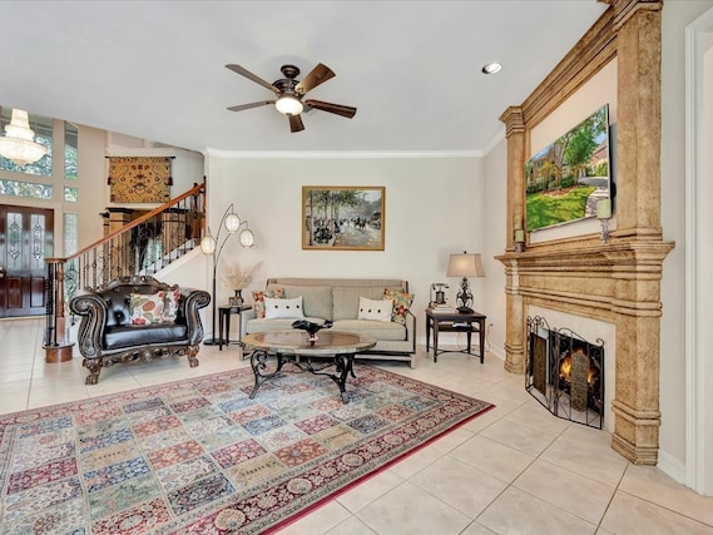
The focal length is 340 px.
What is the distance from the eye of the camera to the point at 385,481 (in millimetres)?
1818

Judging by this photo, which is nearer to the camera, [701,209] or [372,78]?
[701,209]

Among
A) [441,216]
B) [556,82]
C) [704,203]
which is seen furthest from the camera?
[441,216]

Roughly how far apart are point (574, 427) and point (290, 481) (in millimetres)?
2064

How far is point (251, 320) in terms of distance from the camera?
4135 mm

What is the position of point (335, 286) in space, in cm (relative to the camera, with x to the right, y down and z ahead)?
(-31, 27, 489)

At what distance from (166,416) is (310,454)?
1.27 meters

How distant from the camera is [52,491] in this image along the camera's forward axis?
1.67 meters

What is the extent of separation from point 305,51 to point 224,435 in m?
2.96

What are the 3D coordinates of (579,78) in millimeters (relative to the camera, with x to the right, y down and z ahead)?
(1818, -1545, 2774)

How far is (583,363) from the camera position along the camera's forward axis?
2.66 meters

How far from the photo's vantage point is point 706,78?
1774 millimetres

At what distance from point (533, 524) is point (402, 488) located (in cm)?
60

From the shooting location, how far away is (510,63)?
2.89 metres

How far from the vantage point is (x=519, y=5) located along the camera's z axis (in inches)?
87.5

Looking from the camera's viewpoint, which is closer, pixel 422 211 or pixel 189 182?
pixel 422 211

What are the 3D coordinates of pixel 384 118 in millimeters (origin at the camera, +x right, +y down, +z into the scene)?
(320, -1754, 3964)

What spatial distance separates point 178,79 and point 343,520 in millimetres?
3719

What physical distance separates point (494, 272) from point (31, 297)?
9074mm

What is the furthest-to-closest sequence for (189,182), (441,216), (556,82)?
(189,182)
(441,216)
(556,82)

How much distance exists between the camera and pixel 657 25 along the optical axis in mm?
1983

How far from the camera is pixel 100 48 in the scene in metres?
2.68

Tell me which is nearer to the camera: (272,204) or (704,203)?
(704,203)
